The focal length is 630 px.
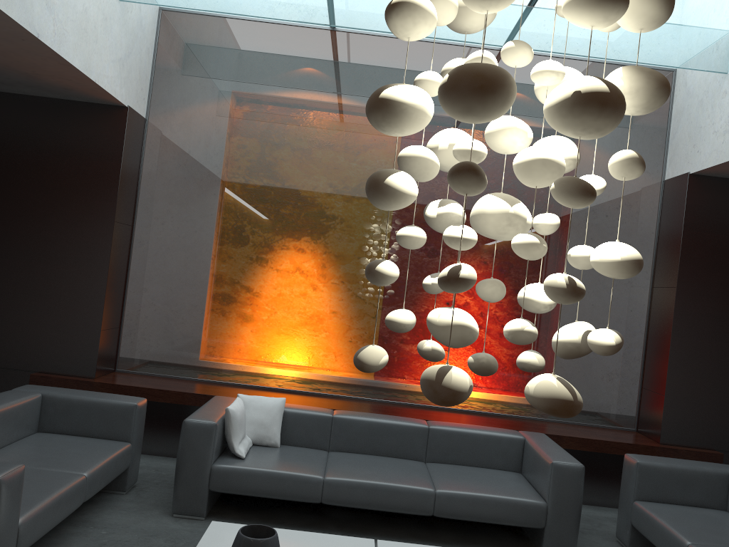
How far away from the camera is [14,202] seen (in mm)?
5512

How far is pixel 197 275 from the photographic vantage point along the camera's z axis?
5997mm

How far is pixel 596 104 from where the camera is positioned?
1.19 m

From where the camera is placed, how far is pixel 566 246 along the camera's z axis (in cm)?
604

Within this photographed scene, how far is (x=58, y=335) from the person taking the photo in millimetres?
5499

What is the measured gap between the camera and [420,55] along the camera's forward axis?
6.06 m

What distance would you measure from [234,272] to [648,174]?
4.07 metres

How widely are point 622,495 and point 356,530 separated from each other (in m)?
2.00

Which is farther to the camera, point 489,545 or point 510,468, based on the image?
point 510,468

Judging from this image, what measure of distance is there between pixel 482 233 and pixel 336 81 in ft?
15.7

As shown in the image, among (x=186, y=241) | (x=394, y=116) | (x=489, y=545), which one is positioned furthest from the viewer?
(x=186, y=241)

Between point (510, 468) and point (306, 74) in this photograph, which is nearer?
point (510, 468)

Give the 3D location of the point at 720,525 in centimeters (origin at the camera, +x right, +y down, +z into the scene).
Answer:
(233, 165, 414)

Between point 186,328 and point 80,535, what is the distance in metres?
2.44

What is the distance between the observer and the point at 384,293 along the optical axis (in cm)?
601

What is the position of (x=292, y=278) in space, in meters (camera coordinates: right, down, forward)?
(-0.69, 0.05, 6.01)

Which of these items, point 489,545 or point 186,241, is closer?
point 489,545

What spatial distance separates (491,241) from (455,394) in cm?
498

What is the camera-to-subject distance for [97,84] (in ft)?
16.2

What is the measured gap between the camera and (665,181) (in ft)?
19.7

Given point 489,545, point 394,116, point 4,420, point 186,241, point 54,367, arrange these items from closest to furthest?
1. point 394,116
2. point 4,420
3. point 489,545
4. point 54,367
5. point 186,241

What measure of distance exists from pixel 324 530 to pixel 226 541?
35.7 inches

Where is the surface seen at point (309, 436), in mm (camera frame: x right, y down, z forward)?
(-428, 1261, 4892)
